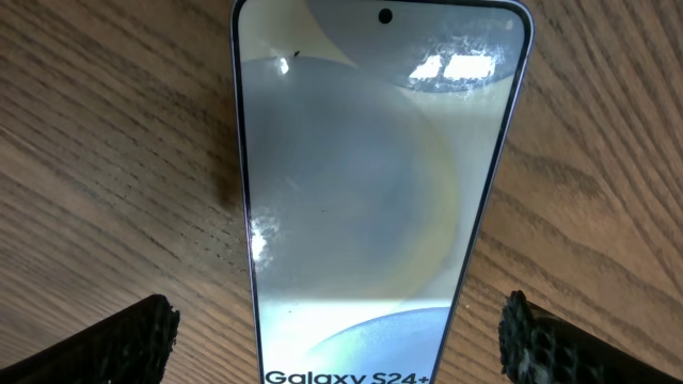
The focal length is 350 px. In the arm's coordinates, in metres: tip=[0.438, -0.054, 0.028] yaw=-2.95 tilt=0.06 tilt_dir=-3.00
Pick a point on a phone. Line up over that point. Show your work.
Phone: at (378, 81)
Going straight down, the gripper lands at: (335, 261)
Gap right in the image: about 0.010 m
Gap up in the image: about 0.059 m
Image right, in the arm's axes = (cos(yaw), sin(yaw)) = (cos(-2.95), sin(-2.95)) = (-0.982, -0.190)
Image up, in the arm's axes = (-sin(yaw), cos(yaw)) = (0.190, -0.982)
Move = gap right * image right + gap up * image up = 0.010 * (-0.982, -0.190) + 0.059 * (0.190, -0.982) = (0.001, -0.060) m
Target = tip + move = (0.438, -0.054) + (0.001, -0.060) = (0.439, -0.114) m
Distance to move = sqrt(0.001^2 + (-0.060)^2) = 0.060 m
Lined up to begin with (within 0.02 m)? 0.060 >= 0.02, so no
